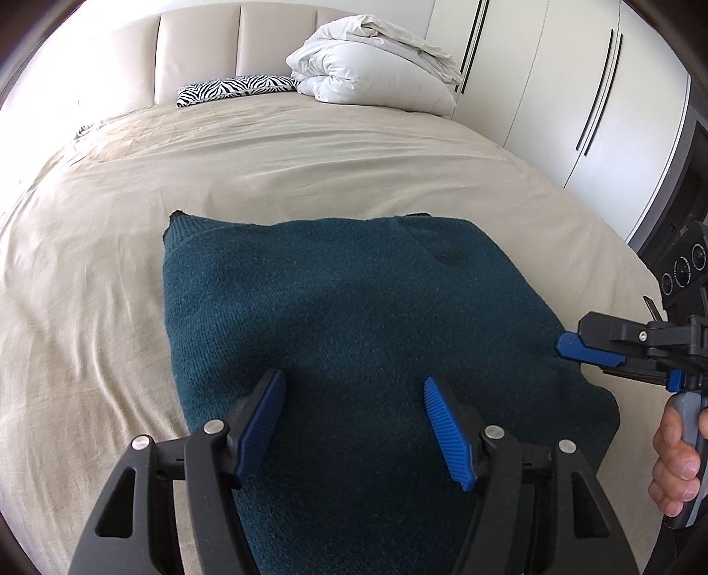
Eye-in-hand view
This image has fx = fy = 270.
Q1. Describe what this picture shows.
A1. Grippers are positioned around a dark teal piece of clothing on a bed, with bedding and white wardrobes in the background.

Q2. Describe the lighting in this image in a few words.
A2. Bright, with an overexposed left edge.

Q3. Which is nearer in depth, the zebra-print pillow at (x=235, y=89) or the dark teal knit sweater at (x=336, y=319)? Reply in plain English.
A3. The dark teal knit sweater, it seems.

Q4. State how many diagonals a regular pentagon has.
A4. A regular pentagon has five diagonals.

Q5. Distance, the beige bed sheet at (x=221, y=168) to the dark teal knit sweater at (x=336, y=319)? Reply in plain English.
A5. ~28.3 cm

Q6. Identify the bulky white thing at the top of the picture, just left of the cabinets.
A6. It is a bundled-up white duvet.

